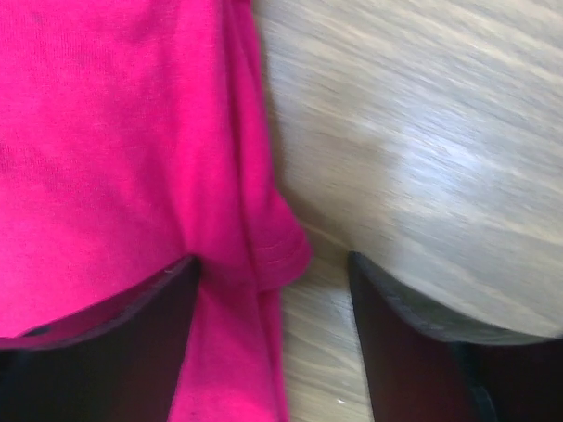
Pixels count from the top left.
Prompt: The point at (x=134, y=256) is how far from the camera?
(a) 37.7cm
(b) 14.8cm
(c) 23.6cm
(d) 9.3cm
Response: (b)

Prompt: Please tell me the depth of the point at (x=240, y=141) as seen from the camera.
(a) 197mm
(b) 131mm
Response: (b)

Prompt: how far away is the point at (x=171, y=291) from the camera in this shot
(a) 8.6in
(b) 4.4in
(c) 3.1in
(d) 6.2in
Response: (b)

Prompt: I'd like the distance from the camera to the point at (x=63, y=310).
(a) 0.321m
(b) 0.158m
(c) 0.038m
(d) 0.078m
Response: (b)

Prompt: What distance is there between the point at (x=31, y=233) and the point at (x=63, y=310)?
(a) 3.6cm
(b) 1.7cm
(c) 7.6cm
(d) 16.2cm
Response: (a)

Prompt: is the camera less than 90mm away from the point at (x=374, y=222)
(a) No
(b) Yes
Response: (a)

